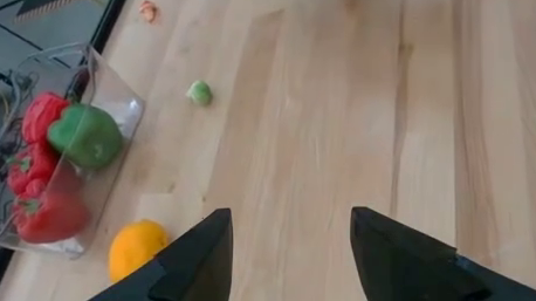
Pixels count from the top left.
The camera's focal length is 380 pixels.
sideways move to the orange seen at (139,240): left 4.7 in
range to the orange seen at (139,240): 14.1 in
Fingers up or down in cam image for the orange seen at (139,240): down
